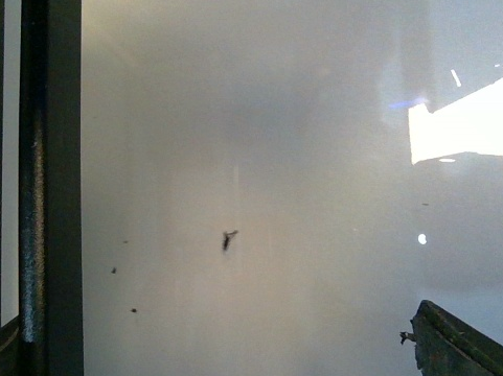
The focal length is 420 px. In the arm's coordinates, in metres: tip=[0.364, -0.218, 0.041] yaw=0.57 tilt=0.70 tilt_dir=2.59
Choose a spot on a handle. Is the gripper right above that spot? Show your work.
Handle: pixel (33, 217)
Where the gripper would land: (298, 286)
Offset right in the picture ~ -0.033 m
Offset up in the picture ~ 0.019 m
Picture right, in the arm's axes = (cos(yaw), sin(yaw)) = (cos(0.57), sin(0.57)) = (0.842, 0.540)
Picture up, in the arm's axes = (-sin(yaw), cos(yaw)) = (-0.540, 0.842)
Move = offset right * picture right + offset up * picture up = -0.033 * (0.842, 0.540) + 0.019 * (-0.540, 0.842) = (-0.038, -0.002) m
Target = tip + move = (0.364, -0.218) + (-0.038, -0.002) = (0.326, -0.220) m
Length of the move = sqrt((-0.038)**2 + (-0.002)**2) = 0.038 m
Lined up (within 0.02 m)? 0.038 >= 0.02, so no
